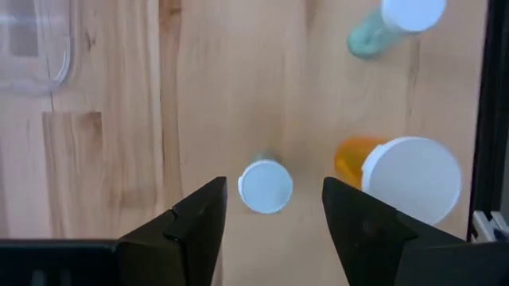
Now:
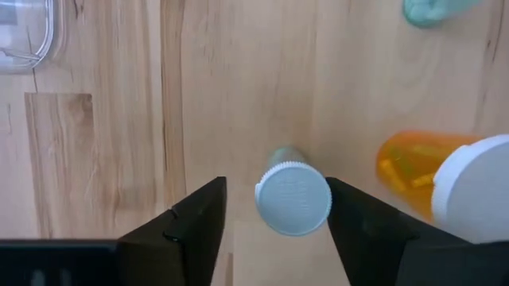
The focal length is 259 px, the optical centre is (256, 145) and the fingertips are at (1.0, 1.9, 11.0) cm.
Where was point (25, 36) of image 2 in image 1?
[45, 66]
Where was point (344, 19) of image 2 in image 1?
[305, 50]
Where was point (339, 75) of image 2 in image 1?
[303, 92]
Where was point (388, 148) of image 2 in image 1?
[342, 150]
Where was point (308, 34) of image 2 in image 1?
[279, 60]
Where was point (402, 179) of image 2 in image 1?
[354, 174]
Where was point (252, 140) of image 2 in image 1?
[236, 145]
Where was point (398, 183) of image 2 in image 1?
[351, 177]
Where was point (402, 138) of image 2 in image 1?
[352, 142]
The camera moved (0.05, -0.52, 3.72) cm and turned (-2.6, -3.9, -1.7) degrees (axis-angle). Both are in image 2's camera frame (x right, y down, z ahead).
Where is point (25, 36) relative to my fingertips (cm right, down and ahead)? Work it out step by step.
Match in image 1: (45, 66)
Lens distortion: small
Without the rotation = (45, 66) rotated by (2.6, 3.9, 1.7) degrees = (72, 52)
Shift in x = 72 − 25 = 47 px
Pixels from centre = 72 − 256 = -184 px
Depth = (focal length × move right − pixels from centre × move ahead) / shift = (259 × 0.05 − (-184) × 3.72) / 47 = (12.95 − (-684.48)) / 47 = 697.43 / 47 = 14.8 cm
Right of the camera ≈ -13.4 cm
Down from the camera ≈ -6.3 cm
From the fingertips = (right, down, depth) − fingertips = (-13.4, -6.3, 14.8) − (1.0, 1.9, 11.0) = (-14.4, -8.2, 3.8) cm
Between the fingers? no
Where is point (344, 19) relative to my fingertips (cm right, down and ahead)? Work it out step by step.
Match in image 1: (305, 50)
Lens distortion: small
Without the rotation = (305, 50) rotated by (2.6, 3.9, 1.7) degrees = (328, 37)
Shift in y = 37 − 19 = 18 px
Pixels from centre = 37 − 145 = -108 px
Depth = (focal length × move down − pixels from centre × move ahead) / shift = (259 × (-0.52) − (-108) × 3.72) / 18 = (-134.68 − (-401.76)) / 18 = 267.08 / 18 = 14.8 cm
Right of the camera = (x − centre x) × depth / focal length = (344 − 256) × 14.8 / 259 = 5.0 cm
Down from the camera = (y − centre y) × depth / focal length = (19 − 145) × 14.8 / 259 = -7.2 cm
From the fingertips = (right, down, depth) − fingertips = (5.0, -7.2, 14.8) − (1.0, 1.9, 11.0) = (4.0, -9.1, 3.8) cm
Between the fingers? no
